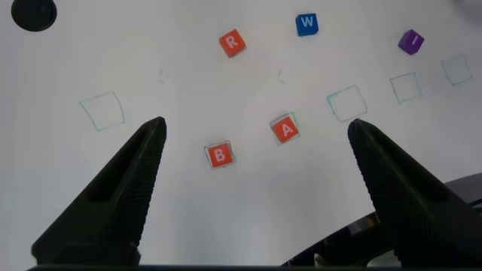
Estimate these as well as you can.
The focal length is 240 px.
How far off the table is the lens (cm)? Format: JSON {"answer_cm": 37.2}
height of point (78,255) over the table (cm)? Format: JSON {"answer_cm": 30.5}
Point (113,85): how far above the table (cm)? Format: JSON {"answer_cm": 0.0}
